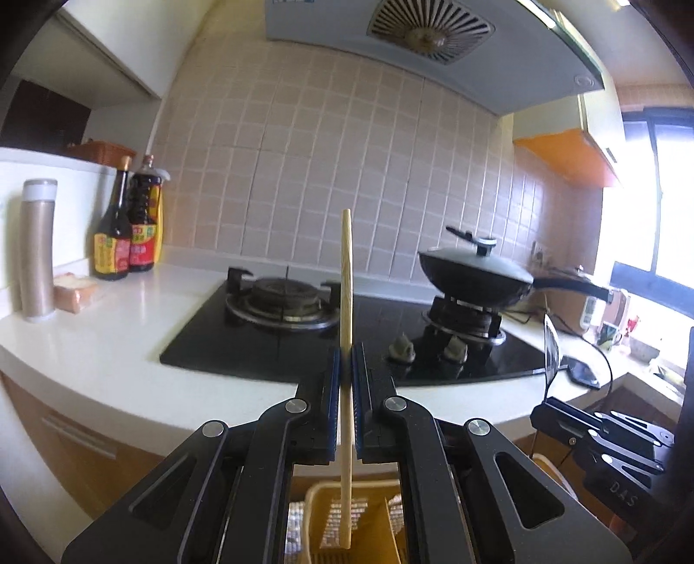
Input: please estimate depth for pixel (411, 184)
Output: 76.7 centimetres.
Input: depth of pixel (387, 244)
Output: 79.9 centimetres.
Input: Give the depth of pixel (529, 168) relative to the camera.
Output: 84.7 centimetres.
